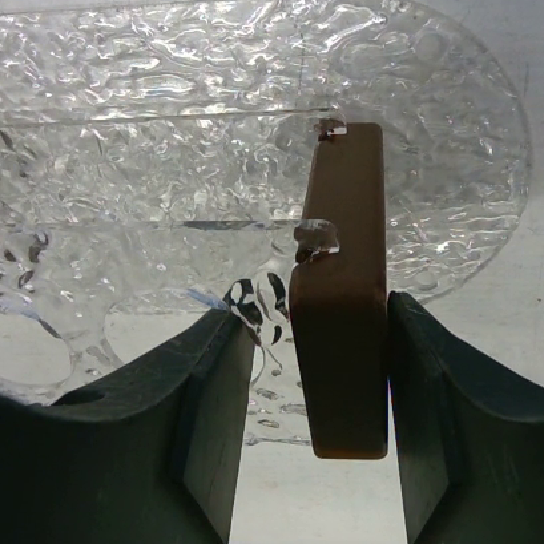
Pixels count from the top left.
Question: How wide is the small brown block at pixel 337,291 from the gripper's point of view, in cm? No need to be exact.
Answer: Approximately 2 centimeters.

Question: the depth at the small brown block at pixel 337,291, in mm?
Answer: Approximately 105 millimeters.

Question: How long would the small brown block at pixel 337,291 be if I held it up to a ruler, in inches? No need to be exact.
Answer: Approximately 3 inches.

